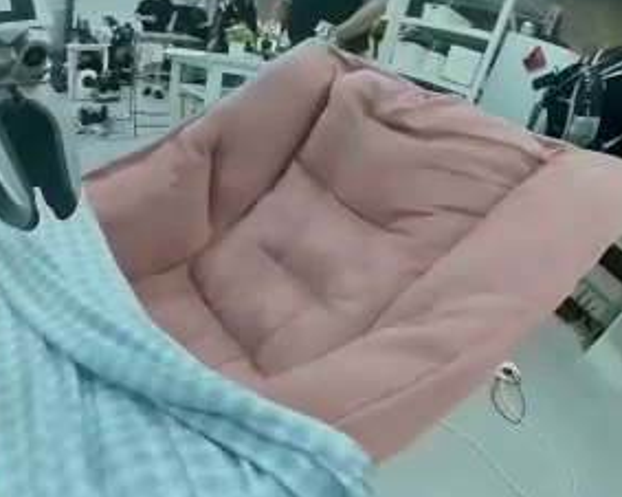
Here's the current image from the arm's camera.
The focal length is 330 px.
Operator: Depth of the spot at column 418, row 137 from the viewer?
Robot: 0.477 m from the camera.
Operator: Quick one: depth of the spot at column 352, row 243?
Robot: I'd say 0.513 m.
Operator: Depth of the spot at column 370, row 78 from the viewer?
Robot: Estimated at 0.556 m.
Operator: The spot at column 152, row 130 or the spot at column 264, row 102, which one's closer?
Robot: The spot at column 264, row 102 is nearer the lens.
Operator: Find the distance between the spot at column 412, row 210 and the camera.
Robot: 0.471 m or so.
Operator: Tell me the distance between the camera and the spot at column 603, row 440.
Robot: I'd say 1.116 m.
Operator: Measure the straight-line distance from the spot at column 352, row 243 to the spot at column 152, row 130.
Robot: 3.184 m or so.
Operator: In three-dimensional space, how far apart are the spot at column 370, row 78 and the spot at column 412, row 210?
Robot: 0.248 m or so.
